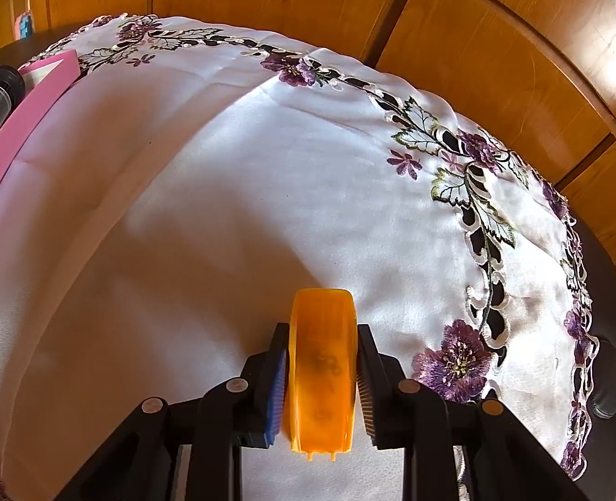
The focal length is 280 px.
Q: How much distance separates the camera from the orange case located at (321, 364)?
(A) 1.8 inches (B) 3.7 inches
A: B
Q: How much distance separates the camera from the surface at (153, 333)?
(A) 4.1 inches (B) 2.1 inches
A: A
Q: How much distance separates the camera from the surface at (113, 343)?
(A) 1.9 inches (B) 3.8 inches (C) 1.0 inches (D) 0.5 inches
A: B
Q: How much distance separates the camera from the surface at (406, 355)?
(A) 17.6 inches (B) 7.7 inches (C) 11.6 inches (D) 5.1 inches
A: D
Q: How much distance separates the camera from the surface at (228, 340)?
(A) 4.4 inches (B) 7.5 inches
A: A
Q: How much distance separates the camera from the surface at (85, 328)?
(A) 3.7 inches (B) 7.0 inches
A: A
